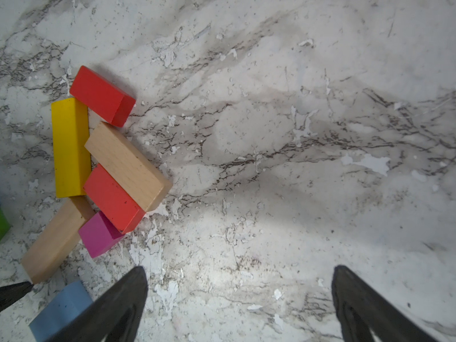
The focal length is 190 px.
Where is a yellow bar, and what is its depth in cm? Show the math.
Position in the image: (70, 112)
Edges: (68, 98), (74, 195)
Size in the image = √((74 - 68)² + (195 - 98)²) = 97 px
Actual size ≈ 9.0 cm
Depth = focal length × actual size / size in the image = 190 × 9.0 / 97 = 17.6 cm
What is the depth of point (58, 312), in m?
0.184
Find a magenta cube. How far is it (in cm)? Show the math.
Position in the image: (100, 235)
Edges: (86, 222), (109, 248)
Size in the image = √((109 - 86)² + (248 - 222)²) = 35 px
Actual size ≈ 3.3 cm
Depth = focal length × actual size / size in the image = 190 × 3.3 / 35 = 17.9 cm
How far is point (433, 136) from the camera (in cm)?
13.7
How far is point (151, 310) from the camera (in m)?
0.180
